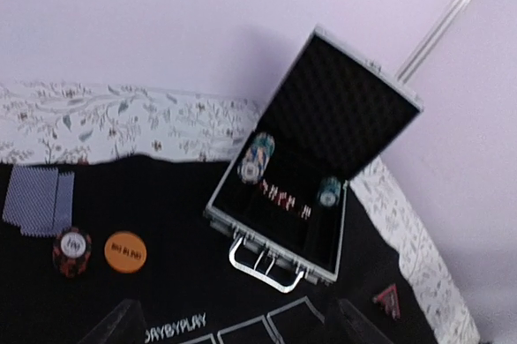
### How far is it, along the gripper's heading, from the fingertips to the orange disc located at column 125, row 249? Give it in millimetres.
179 millimetres

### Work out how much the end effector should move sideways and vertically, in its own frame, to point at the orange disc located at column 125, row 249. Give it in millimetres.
left 122 millimetres / down 134 millimetres

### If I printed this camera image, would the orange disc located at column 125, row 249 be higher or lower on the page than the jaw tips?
higher

